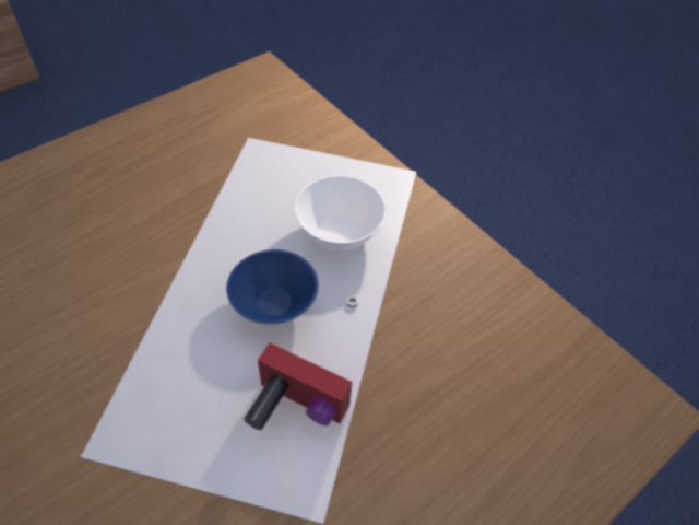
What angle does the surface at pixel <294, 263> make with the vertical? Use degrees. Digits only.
38

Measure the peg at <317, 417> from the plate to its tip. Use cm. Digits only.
1.9

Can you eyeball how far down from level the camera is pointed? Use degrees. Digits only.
52

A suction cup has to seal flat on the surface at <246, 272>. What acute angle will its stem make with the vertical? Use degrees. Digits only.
51

